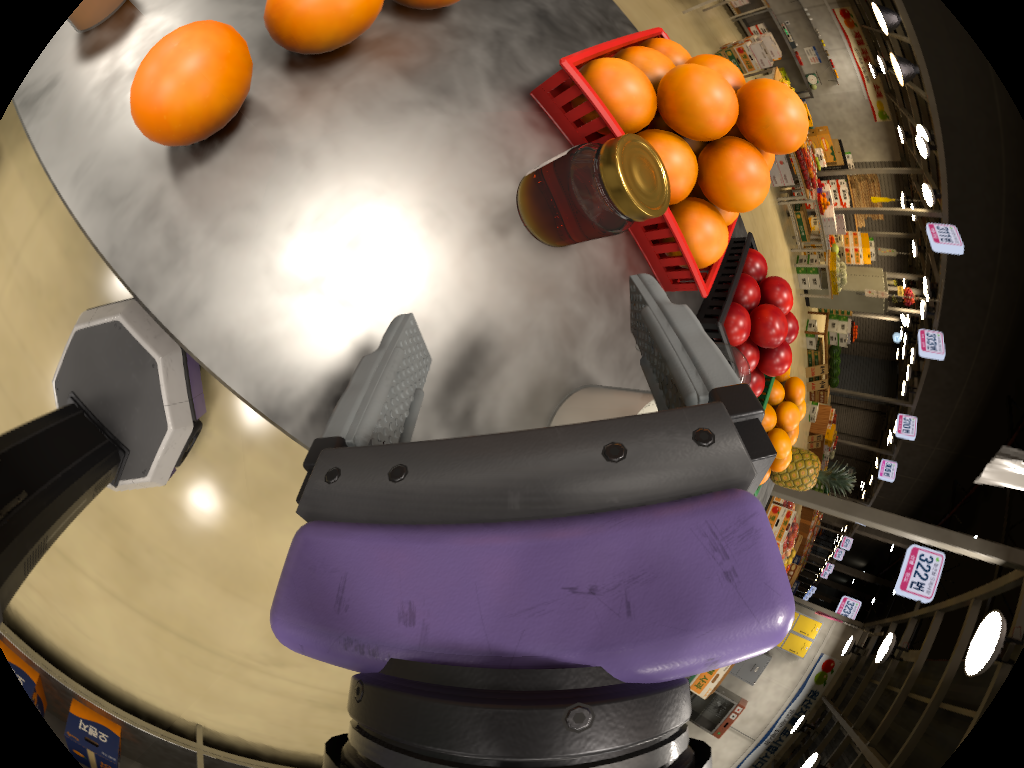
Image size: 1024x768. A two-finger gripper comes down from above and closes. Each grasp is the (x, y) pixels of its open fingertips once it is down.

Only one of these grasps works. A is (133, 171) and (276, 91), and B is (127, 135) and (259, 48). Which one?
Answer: B

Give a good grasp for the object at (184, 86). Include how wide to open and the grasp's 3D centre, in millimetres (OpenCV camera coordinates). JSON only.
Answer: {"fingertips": [[123, 134], [263, 52]], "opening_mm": 90, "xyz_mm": [-171, -158, 75]}

